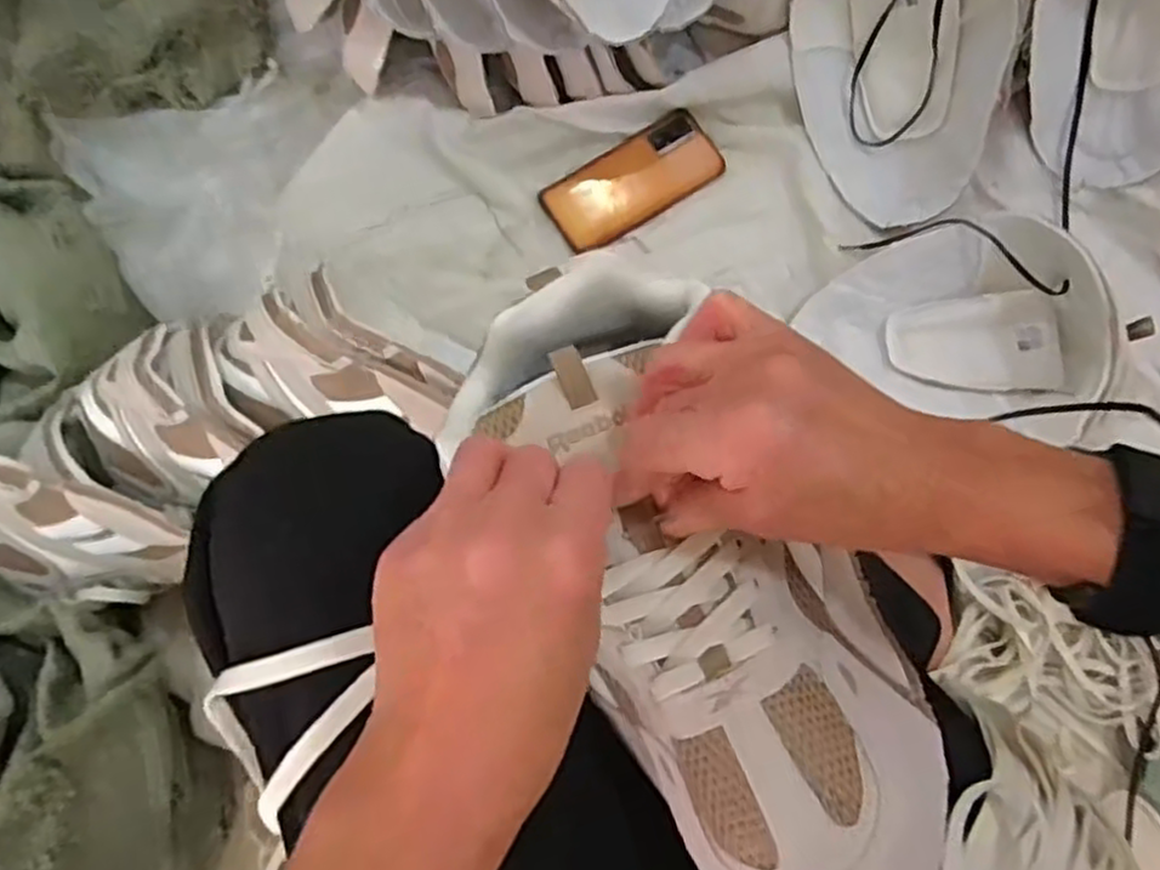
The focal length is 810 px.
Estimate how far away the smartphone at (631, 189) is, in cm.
75.3
